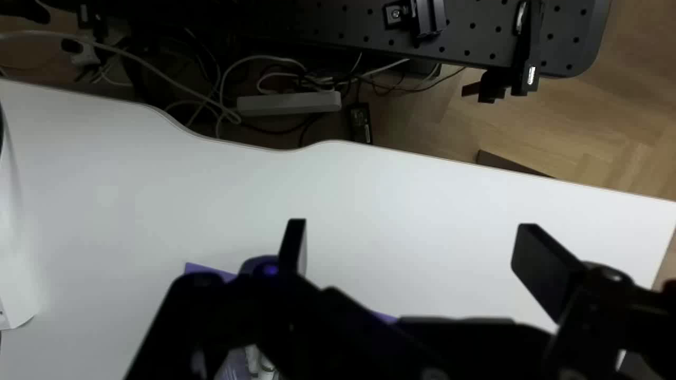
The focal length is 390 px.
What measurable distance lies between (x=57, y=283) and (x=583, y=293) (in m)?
0.697

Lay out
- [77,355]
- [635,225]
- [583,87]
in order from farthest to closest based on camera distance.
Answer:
[583,87], [77,355], [635,225]

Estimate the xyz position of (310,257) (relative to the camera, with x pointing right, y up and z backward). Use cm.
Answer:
(-4.2, -9.5, -55.8)

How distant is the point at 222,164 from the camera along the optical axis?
0.533 metres

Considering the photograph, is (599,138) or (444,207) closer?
(444,207)

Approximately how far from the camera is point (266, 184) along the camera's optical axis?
1.762ft

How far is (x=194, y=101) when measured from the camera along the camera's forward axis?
1333 mm

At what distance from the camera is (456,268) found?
21.79 inches

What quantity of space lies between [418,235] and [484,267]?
106 mm

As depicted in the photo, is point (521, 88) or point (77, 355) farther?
point (77, 355)

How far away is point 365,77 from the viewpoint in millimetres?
1318

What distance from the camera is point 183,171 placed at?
21.16 inches

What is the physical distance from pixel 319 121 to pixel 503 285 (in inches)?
36.98

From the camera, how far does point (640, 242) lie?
21.00 inches

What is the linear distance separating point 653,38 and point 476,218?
1228mm

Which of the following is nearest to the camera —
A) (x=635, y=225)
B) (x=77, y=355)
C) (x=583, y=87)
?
(x=635, y=225)

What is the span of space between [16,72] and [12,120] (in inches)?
44.22

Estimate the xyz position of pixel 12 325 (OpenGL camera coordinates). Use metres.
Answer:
(-0.494, -0.202, -0.586)

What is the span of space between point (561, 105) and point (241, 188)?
1224 millimetres

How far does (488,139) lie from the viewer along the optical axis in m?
1.358

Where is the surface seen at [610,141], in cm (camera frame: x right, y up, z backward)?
(93.5, 17.6, -133.9)

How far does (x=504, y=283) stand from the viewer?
0.556 meters

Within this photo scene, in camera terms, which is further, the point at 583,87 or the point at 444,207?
the point at 583,87
